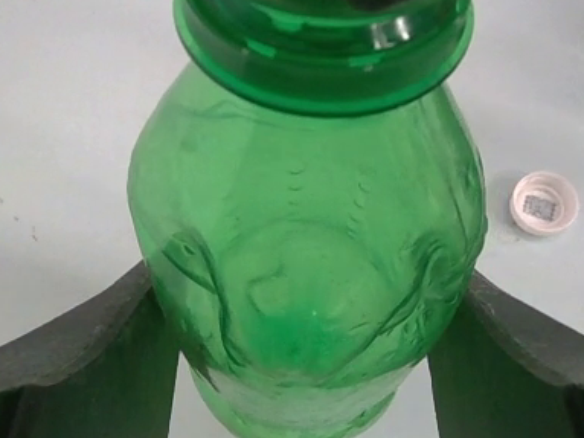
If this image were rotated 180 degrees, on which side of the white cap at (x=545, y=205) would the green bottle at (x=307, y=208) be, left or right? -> right
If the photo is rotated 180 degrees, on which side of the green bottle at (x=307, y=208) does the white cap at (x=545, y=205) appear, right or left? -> left
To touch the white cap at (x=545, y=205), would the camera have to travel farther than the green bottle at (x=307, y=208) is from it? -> yes
